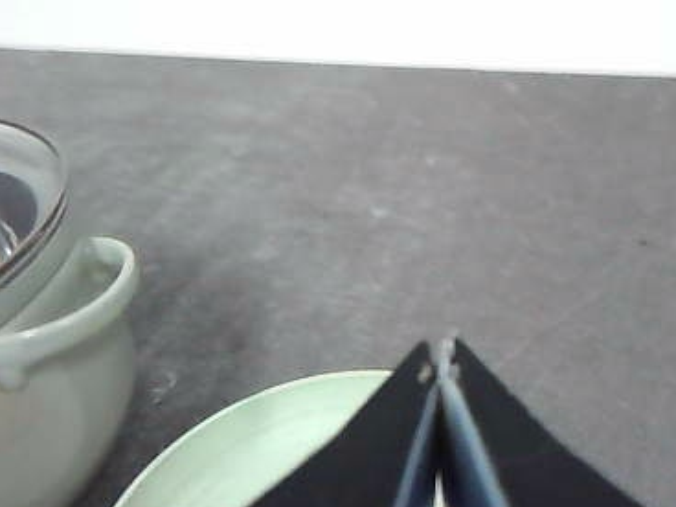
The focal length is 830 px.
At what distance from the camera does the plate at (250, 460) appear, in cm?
41.1 cm
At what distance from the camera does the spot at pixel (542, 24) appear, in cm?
76.5 cm
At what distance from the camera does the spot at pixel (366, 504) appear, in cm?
8.3 cm
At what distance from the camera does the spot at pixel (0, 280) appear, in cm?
33.4 cm
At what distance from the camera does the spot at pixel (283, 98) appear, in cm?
80.0 cm
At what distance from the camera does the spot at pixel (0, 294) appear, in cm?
33.3 cm
